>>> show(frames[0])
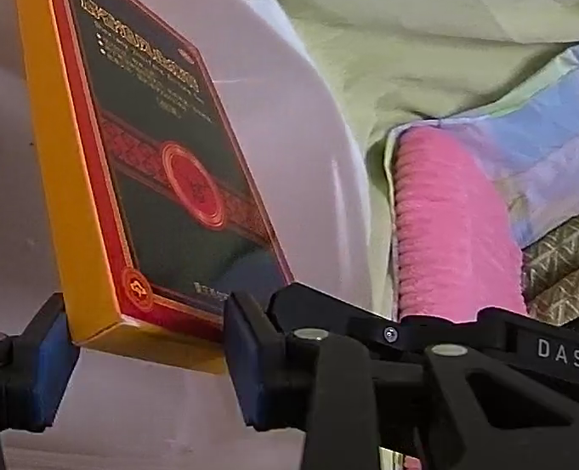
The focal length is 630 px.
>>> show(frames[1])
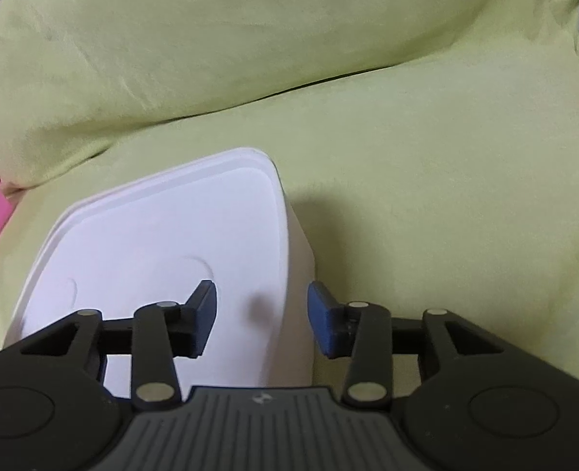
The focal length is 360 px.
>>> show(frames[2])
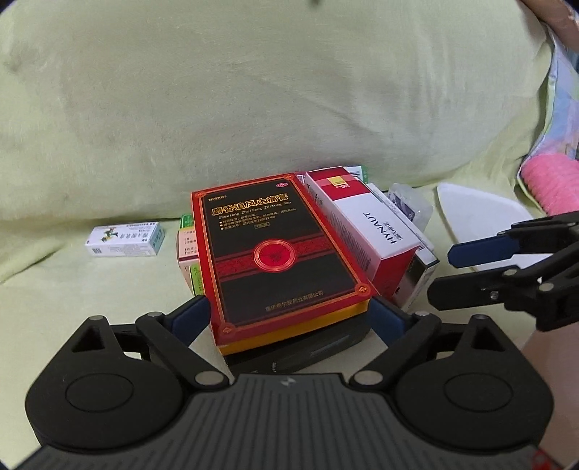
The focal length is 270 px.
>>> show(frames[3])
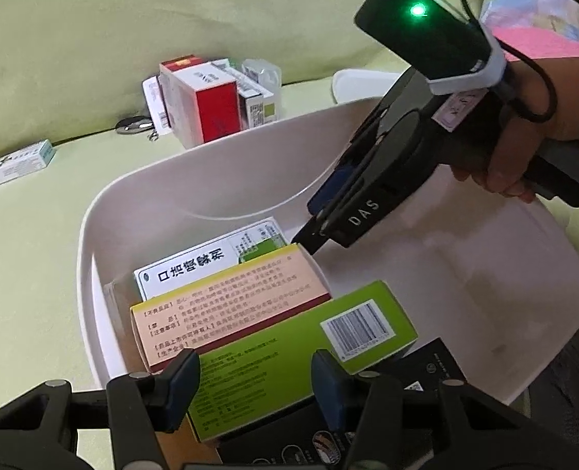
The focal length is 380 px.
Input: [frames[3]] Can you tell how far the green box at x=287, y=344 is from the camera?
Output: I'd say 17.8cm.
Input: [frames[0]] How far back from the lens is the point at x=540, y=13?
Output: I'd estimate 71.0cm.
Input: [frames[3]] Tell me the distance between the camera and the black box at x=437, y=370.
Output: 17.2cm, roughly.
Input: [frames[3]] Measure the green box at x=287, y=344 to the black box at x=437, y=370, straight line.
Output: My estimate is 7.6cm.
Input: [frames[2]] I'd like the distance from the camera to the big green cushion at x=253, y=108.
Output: Close to 25.6cm.
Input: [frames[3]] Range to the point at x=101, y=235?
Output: Its depth is about 22.1cm.
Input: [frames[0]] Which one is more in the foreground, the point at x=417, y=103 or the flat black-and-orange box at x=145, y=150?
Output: The flat black-and-orange box at x=145, y=150, by the look of it.
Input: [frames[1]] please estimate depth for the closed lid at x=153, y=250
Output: 22.6cm from the camera.
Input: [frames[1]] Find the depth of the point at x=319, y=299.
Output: The camera is 11.8cm from the point at x=319, y=299.
